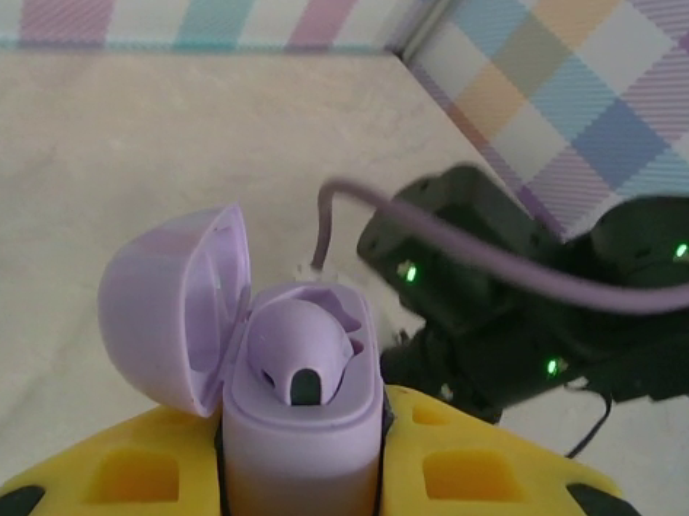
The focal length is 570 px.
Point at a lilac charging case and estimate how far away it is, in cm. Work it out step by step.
Position in the image: (286, 353)
Edges: (162, 226), (372, 512)
Size in pixels = sqrt((372 - 162)**2 + (512 - 226)**2) = 355 px
Actual size ~ 4.6 cm
Distance from the camera = focal length * actual size / size in pixels = 570 * 4.6 / 355 = 7.4 cm
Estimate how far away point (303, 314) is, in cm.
7.2
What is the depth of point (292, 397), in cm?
6.6
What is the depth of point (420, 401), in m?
0.081
